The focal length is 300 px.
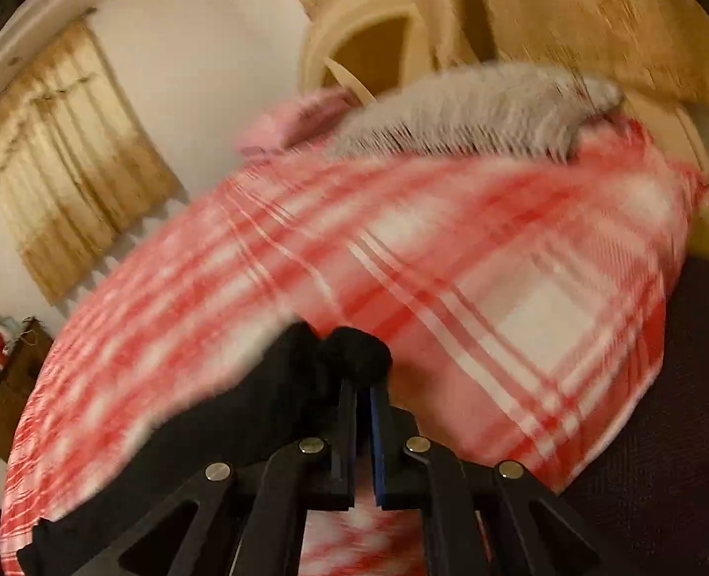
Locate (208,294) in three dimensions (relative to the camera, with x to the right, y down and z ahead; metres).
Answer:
(-0.224, 0.008, 0.425)

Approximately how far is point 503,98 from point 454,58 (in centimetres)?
30.7

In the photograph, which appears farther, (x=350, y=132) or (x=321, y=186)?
(x=350, y=132)

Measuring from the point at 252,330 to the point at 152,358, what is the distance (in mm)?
207

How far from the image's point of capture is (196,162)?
1.90 meters

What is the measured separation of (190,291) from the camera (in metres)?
0.46

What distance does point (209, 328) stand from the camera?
35.1 cm

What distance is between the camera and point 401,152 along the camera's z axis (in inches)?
21.13

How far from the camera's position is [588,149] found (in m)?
0.26

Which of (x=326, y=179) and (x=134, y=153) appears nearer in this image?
(x=326, y=179)

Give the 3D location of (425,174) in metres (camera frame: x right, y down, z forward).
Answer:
(0.095, -0.154, 0.382)

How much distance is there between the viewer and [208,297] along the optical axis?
0.42 meters

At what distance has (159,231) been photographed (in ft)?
3.62

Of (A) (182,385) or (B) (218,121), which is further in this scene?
(B) (218,121)

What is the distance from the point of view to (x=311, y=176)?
0.64m

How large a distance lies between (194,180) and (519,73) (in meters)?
2.22

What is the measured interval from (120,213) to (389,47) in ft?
6.75
